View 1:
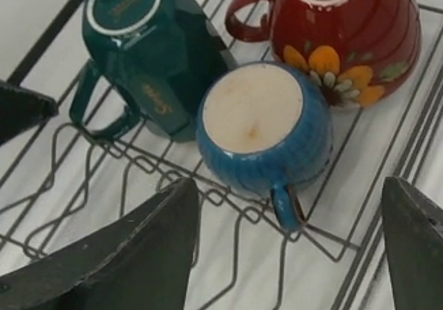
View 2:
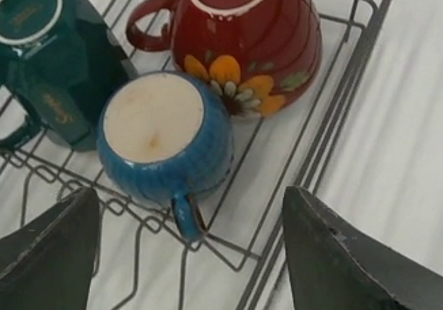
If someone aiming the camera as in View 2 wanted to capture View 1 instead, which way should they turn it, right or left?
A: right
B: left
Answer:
B: left
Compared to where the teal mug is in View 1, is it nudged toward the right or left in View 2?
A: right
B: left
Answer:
B: left
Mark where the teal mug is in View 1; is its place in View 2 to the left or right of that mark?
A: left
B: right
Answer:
A: left
